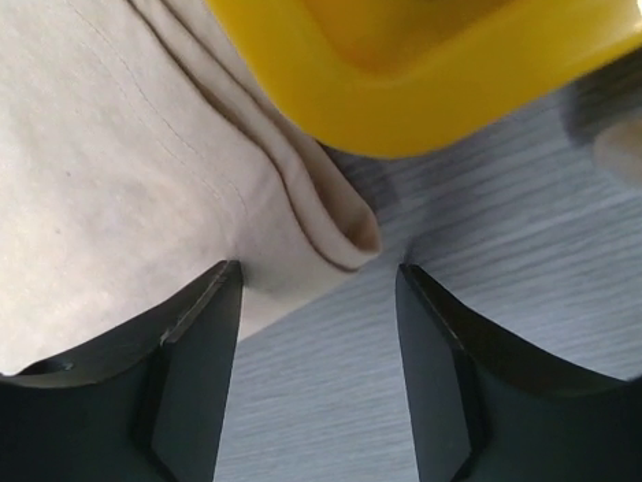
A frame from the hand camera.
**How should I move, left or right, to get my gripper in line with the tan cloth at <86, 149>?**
left

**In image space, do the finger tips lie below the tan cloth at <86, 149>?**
yes

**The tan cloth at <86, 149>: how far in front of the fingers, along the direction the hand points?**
3.9 cm

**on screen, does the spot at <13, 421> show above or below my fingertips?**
below

